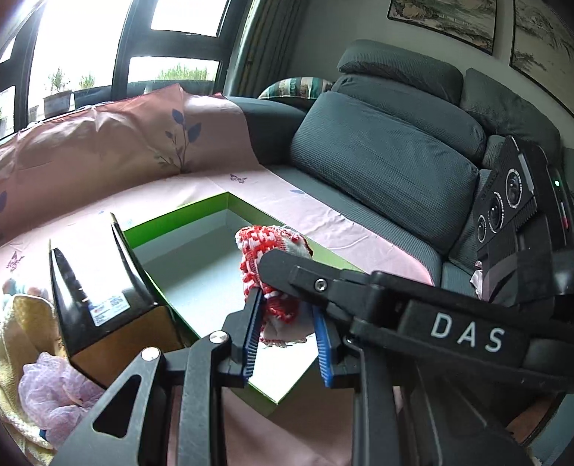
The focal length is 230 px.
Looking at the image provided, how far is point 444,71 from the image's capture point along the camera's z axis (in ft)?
1.984

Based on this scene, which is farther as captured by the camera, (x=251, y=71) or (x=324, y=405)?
(x=251, y=71)

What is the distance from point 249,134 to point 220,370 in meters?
0.750

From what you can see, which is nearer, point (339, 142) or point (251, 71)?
point (339, 142)

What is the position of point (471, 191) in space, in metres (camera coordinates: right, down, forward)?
(0.597, -0.138, 0.552)

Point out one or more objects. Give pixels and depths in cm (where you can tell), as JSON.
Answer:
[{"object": "lilac puff", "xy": [56, 400]}, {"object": "yellow towel", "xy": [15, 329]}, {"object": "black carton", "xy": [101, 288], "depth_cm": 12.2}, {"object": "green box", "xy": [220, 200], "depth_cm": 37.4}]

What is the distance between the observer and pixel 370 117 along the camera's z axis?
707mm

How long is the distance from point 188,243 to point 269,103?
2.366ft

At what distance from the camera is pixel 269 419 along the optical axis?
0.170 metres

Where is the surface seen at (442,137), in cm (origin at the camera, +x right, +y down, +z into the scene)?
(56.3, -35.2, 63.8)

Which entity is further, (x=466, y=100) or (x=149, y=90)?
(x=149, y=90)

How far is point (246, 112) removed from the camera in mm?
685

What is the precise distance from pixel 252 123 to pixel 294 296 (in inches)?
29.14

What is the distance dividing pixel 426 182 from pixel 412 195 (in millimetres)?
67

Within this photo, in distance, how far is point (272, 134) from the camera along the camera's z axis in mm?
777

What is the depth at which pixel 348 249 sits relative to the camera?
468mm

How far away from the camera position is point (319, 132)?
0.766 meters

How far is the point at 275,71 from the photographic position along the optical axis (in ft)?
3.690
